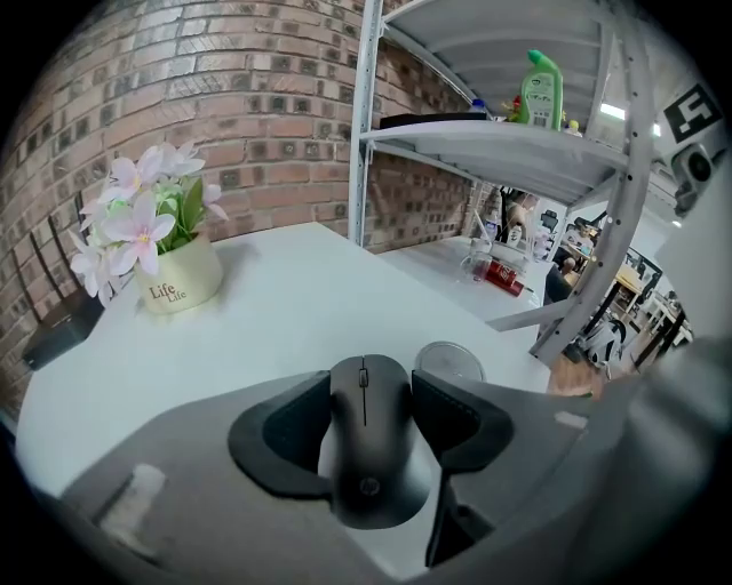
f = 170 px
Prompt: Give me the range from the camera to the white table at [285, 327].
(A) 16.2 cm
(B) 7.7 cm
(C) 3.7 cm
(D) 1.8 cm
Response: A

Prompt: Tell me the distance from the viewpoint to the point at [434, 371].
(A) 36.9 cm
(B) 17.6 cm
(C) 4.0 cm
(D) 8.4 cm
Response: D

Prompt: how far away is the white table at [285, 327] from the point at [448, 247]
(A) 36.8 cm
(B) 57.0 cm
(C) 88.1 cm
(D) 23.8 cm
Response: C

Prompt: Estimate the distance from the camera to the point at [289, 323].
(A) 7.9 cm
(B) 16.6 cm
Response: B

Prompt: If I'm looking through this camera, how far away is the point at [434, 215]?
(A) 84.3 cm
(B) 26.6 cm
(C) 14.9 cm
(D) 47.3 cm
Response: A

Prompt: From this vantage point, how far off is the point at [299, 360]?
(A) 9.4 cm
(B) 13.5 cm
(C) 19.2 cm
Response: B

